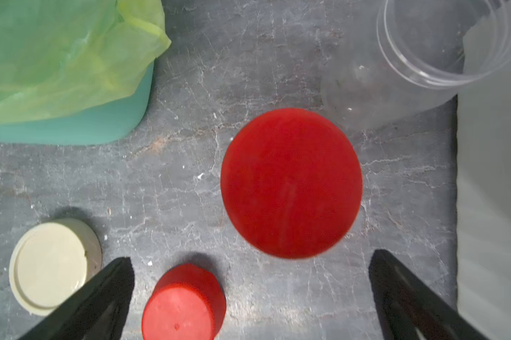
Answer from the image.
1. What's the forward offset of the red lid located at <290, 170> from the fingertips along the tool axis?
1.1 inches
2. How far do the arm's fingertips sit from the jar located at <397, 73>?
4.7 inches
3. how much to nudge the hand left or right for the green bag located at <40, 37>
3.4 inches to the left
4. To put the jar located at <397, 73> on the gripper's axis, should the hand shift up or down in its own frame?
up
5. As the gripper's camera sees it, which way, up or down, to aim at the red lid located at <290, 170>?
up
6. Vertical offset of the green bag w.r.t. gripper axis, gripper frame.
3.1 inches up
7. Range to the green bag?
3.9 inches
